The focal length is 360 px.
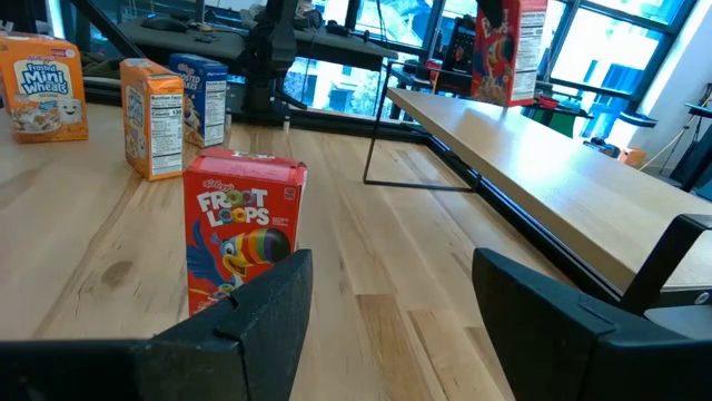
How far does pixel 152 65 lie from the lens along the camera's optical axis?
413 mm

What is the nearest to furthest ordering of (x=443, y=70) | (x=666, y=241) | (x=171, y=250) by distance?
1. (x=666, y=241)
2. (x=171, y=250)
3. (x=443, y=70)

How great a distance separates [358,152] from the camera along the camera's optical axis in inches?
26.81

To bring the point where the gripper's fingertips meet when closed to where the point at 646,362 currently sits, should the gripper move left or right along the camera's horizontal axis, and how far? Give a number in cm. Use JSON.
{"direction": "right", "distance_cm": 2.7}

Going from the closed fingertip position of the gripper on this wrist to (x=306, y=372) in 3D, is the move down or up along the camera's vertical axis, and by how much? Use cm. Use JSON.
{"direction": "down", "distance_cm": 10.2}

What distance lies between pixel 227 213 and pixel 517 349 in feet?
0.649

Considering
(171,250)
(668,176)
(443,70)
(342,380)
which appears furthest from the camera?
(668,176)

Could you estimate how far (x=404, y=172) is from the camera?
2.106 ft

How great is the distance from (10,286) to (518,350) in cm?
34.6

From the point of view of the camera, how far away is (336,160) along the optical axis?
24.30 inches

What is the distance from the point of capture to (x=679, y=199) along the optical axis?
294mm

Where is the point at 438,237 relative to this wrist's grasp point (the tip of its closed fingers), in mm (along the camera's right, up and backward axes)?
(85, -29, -348)

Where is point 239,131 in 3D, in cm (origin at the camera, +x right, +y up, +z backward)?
(-22.1, 12.2, -64.3)

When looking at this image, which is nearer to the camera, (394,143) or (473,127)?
(473,127)

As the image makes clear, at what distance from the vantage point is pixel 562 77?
386.3 centimetres

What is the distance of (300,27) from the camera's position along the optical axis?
3.655ft

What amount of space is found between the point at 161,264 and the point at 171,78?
0.213 metres

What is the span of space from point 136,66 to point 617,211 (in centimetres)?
47.5

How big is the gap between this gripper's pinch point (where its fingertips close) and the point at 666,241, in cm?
12.7

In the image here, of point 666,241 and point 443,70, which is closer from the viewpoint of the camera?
point 666,241

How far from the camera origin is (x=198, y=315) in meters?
0.066

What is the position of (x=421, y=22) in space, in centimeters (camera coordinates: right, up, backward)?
(60.6, 185.7, -375.5)

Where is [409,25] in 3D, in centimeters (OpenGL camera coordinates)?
(48.9, 183.0, -374.9)

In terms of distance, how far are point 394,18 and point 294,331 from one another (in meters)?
4.107

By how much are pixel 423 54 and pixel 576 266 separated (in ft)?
12.598

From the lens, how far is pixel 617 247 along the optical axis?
0.187 meters

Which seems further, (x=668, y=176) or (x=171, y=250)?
(x=668, y=176)
